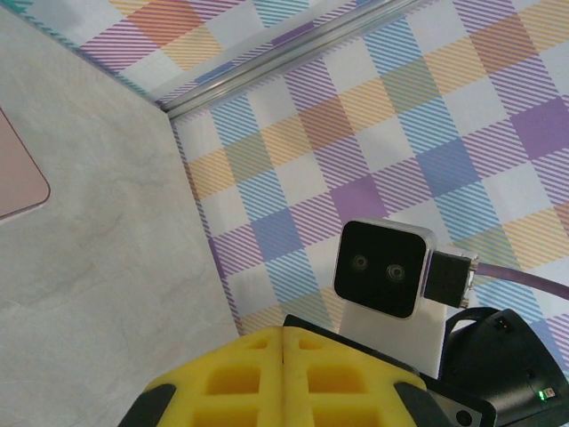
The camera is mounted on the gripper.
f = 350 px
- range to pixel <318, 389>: 71 millimetres.
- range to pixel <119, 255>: 422 millimetres.
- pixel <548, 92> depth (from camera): 622 millimetres.
